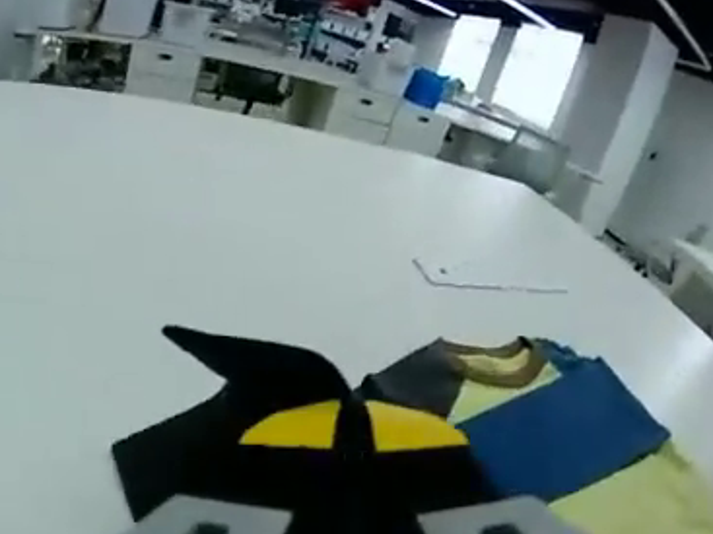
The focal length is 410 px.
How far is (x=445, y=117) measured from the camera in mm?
2486

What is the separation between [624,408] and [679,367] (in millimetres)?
277

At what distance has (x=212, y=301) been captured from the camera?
33.2 centimetres

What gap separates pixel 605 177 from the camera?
12.524ft

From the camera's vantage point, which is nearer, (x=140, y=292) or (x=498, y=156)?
(x=140, y=292)

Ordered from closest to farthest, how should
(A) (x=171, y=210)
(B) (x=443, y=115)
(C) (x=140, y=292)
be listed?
1. (C) (x=140, y=292)
2. (A) (x=171, y=210)
3. (B) (x=443, y=115)

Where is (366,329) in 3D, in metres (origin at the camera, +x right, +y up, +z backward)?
(0.009, -0.057, -0.372)

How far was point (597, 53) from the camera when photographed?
3677mm

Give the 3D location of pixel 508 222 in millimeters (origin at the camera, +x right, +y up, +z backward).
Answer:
(316, 89, -810)

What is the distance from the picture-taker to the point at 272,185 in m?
0.579

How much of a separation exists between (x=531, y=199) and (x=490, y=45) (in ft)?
20.172

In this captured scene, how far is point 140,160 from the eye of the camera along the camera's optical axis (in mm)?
512

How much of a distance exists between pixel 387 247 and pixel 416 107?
7.002 feet

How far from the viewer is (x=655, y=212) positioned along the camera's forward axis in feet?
13.357

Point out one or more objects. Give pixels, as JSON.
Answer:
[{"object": "dark sleeve", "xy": [272, 408]}]

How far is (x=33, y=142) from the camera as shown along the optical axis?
0.445m

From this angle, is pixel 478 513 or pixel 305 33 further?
pixel 305 33

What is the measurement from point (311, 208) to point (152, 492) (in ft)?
1.430
